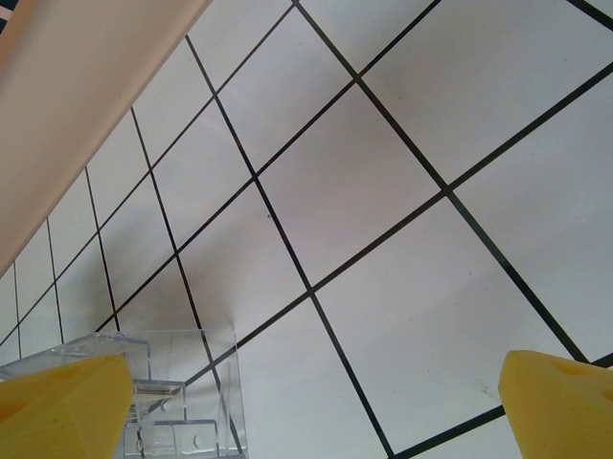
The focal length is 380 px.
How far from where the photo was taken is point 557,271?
0.543ft

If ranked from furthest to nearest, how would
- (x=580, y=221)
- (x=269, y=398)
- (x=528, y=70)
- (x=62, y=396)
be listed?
1. (x=269, y=398)
2. (x=528, y=70)
3. (x=580, y=221)
4. (x=62, y=396)

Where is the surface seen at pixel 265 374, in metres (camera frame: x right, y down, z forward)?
(-0.026, 0.091, 0.244)

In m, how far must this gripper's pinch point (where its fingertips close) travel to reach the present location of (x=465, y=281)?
0.12

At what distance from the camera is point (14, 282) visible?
50.6cm

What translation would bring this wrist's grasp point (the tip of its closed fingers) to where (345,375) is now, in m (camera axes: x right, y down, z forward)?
(0.020, 0.046, 0.120)

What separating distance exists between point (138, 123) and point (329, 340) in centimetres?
31.1

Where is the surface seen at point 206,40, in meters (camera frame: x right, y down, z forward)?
(-0.093, -0.181, 0.351)

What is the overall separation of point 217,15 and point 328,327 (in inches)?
11.87

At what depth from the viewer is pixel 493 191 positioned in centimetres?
18.7

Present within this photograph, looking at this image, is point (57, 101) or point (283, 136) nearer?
point (283, 136)

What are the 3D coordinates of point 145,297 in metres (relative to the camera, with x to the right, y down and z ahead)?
(-0.142, 0.057, 0.333)

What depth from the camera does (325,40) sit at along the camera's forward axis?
268mm

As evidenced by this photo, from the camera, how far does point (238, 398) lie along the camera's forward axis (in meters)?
0.25

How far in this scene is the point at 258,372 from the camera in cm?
24.8

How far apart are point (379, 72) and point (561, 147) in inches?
4.51

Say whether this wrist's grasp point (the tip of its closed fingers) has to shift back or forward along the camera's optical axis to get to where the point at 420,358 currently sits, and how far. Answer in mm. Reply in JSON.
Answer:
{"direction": "forward", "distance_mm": 99}

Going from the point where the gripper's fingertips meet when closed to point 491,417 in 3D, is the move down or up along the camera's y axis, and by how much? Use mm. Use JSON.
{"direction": "down", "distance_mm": 49}

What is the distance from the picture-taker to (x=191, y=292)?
0.30 m

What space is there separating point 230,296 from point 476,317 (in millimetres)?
166

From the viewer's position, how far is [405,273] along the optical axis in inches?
8.06

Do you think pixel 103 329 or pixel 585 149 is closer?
pixel 585 149

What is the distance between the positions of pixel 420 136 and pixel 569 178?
0.08 metres

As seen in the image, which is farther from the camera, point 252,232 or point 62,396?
point 252,232

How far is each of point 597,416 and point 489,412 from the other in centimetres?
12.4

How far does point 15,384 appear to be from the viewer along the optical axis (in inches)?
2.96

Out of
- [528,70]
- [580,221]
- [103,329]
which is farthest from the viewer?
[103,329]
